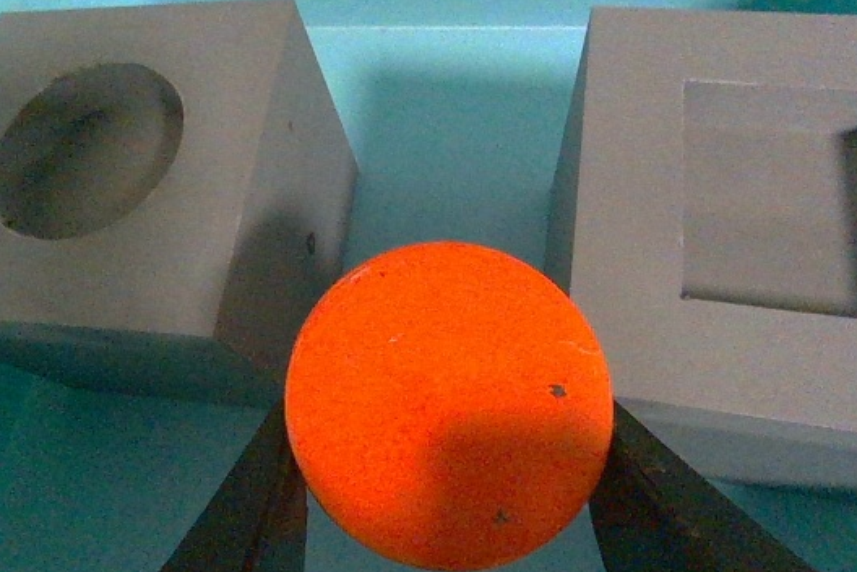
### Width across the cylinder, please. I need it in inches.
1.7 inches

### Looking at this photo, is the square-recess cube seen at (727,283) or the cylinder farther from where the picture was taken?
The square-recess cube

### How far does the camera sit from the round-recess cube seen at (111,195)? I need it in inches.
6.2 inches

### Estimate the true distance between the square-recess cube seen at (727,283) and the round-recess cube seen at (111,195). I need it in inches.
5.4 inches

